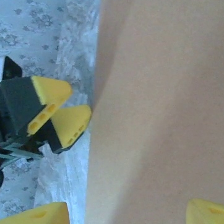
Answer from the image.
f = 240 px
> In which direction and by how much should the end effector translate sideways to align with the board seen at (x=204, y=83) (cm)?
right 5.7 centimetres
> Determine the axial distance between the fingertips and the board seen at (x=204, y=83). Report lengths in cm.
9.8 centimetres
